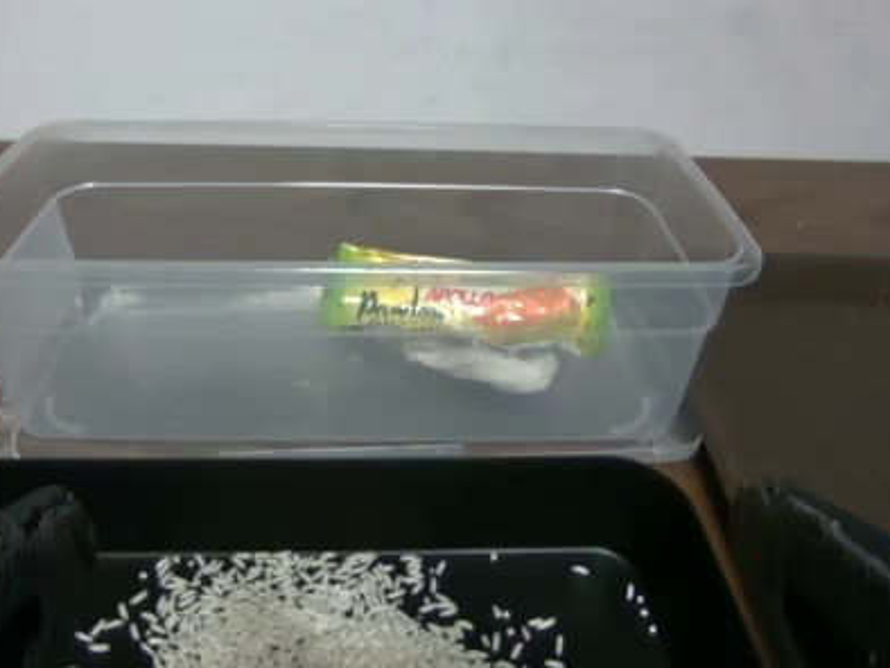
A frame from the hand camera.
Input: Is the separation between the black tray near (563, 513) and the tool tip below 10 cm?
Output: no
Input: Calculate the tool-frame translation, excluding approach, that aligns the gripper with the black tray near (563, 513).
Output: 6.1 cm right and 13.7 cm down
